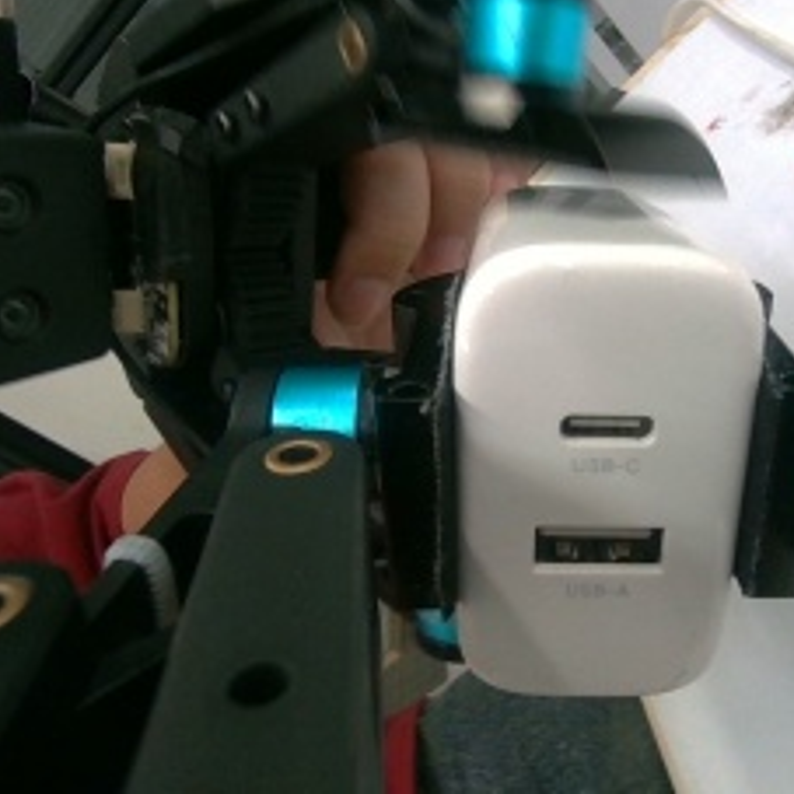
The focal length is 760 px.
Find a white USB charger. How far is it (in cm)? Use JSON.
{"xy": [596, 344], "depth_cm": 8.1}
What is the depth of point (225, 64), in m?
0.128
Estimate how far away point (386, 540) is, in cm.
9.0
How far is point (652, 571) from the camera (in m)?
0.090
